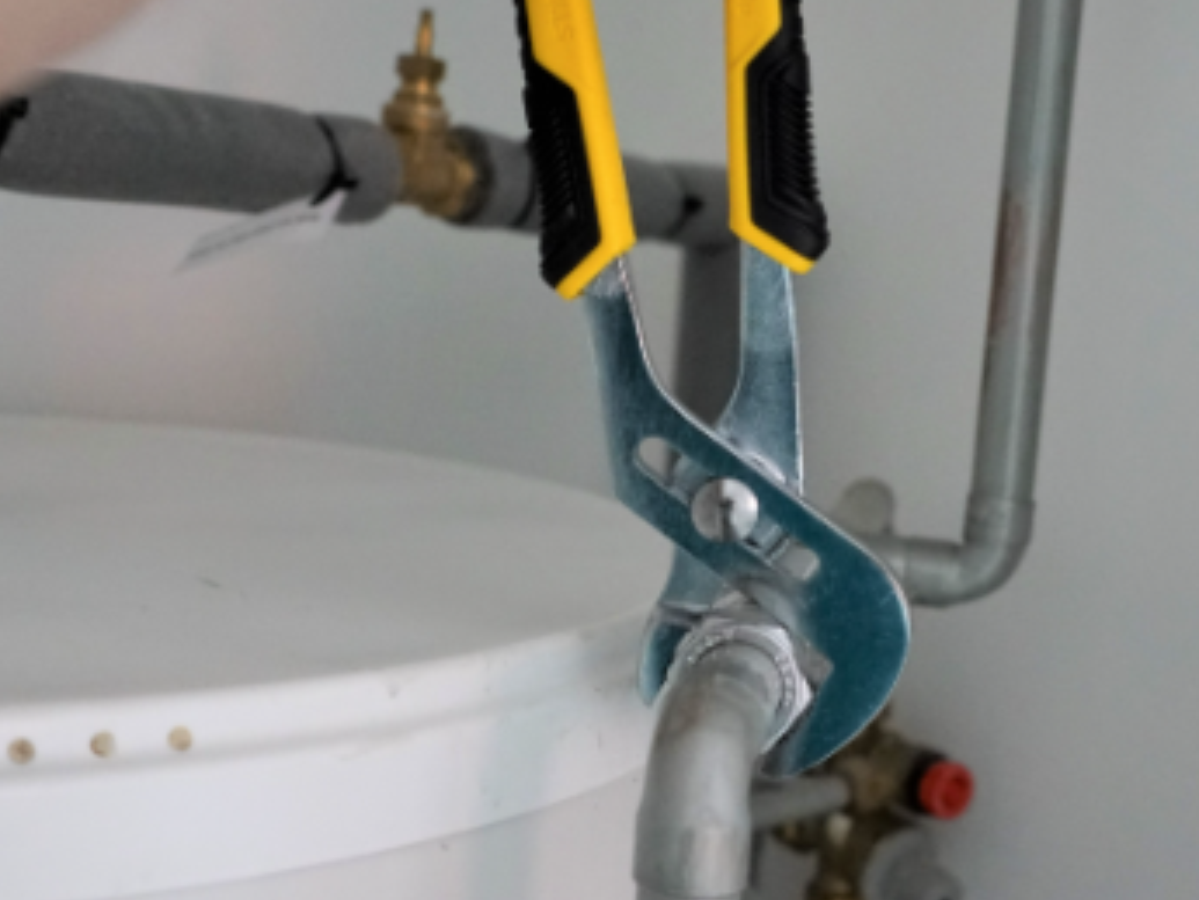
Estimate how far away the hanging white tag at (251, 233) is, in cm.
60.1
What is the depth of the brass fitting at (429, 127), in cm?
76.1
